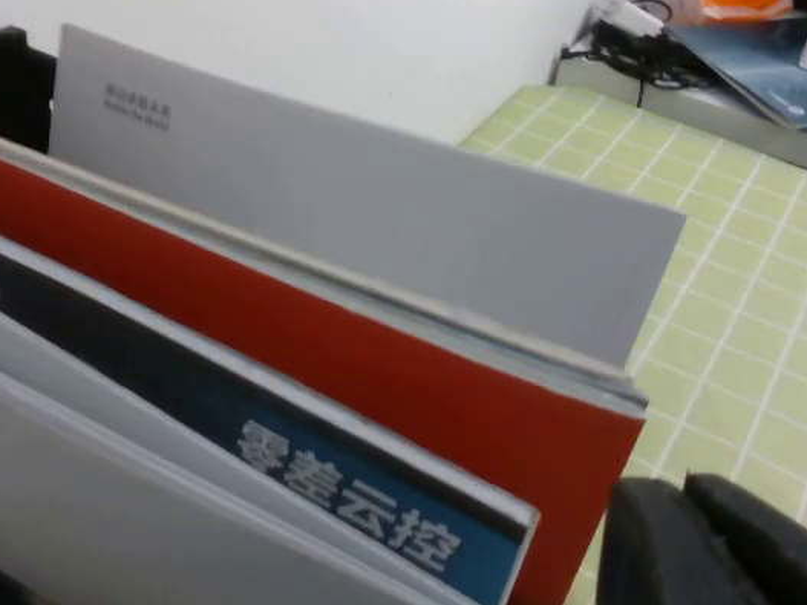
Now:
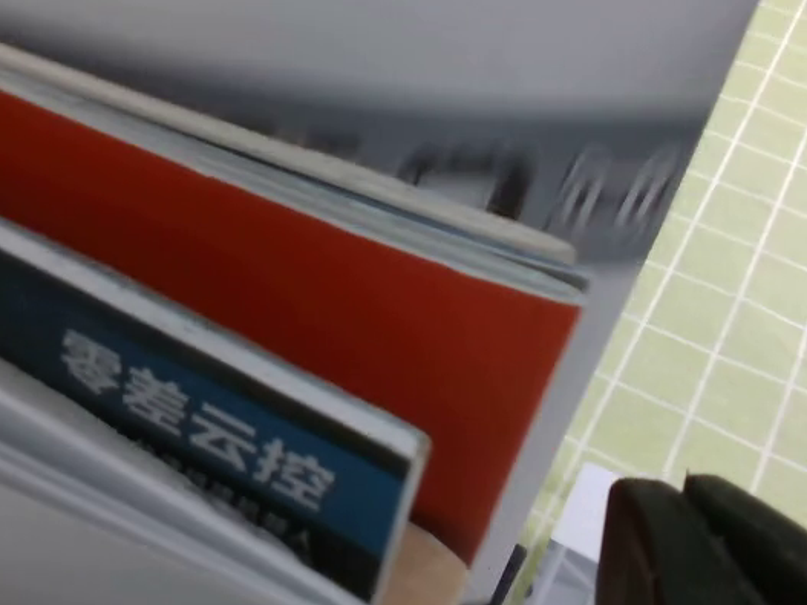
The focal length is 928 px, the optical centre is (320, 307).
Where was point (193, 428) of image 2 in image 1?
[342, 500]
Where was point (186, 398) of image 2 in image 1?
[340, 476]
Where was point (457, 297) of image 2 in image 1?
[545, 411]
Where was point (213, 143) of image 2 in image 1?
[352, 285]
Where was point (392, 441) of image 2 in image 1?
[512, 512]
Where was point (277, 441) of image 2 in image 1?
[415, 511]
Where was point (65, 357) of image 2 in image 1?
[240, 442]
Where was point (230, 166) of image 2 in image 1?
[367, 303]
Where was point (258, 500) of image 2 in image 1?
hidden
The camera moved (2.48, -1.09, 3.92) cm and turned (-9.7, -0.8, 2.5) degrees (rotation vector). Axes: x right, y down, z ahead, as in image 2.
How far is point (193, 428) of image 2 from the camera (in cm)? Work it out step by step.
Same point in image 1: (342, 500)
Lens distortion: small
With the camera's turn undone = (342, 500) rotated by (9.7, 0.8, -2.5) degrees = (359, 339)
Parallax in x = 359 - 193 = 166 px
Pixels from centre = 359 - 320 = 39 px
Depth = (focal length · move right - pixels from centre · move ahead) / parallax = (928 · 2.48 - 39 · 3.92) / 166 = (2301.44 - 152.88) / 166 = 2148.56 / 166 = 12.9 cm
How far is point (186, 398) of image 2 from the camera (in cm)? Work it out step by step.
Same point in image 1: (340, 476)
Lens distortion: small
With the camera's turn undone = (340, 476) rotated by (9.7, 0.8, -2.5) degrees = (356, 316)
Parallax in x = 356 - 186 = 170 px
Pixels from centre = 356 - 320 = 36 px
Depth = (focal length · move right - pixels from centre · move ahead) / parallax = (928 · 2.48 - 36 · 3.92) / 170 = (2301.44 - 141.12) / 170 = 2160.32 / 170 = 12.7 cm
